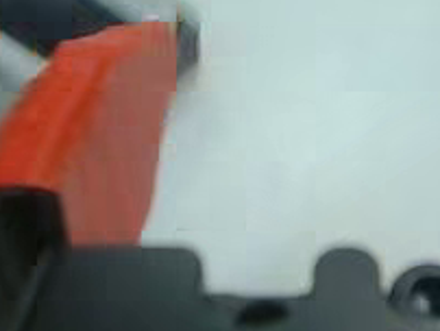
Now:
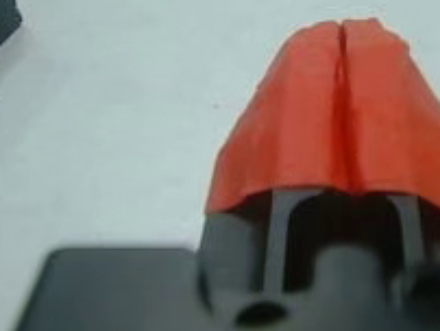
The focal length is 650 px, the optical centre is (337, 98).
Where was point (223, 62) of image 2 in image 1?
[361, 187]
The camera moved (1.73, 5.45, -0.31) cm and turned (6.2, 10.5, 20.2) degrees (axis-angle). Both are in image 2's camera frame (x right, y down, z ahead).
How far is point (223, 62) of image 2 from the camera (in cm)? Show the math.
Same point in image 1: (361, 187)
Lens distortion: small
Without the rotation = (361, 187) rotated by (-6.2, -10.5, -20.2) degrees = (286, 266)
Shift in y = 266 - 62 = 204 px
Pixels from centre = 266 - 98 = 168 px
Depth = (focal length * move down - pixels from centre * move ahead) / shift = (650 * 5.45 - 168 * (-0.31)) / 204 = (3542.5 - (-52.08)) / 204 = 3594.58 / 204 = 17.6 cm
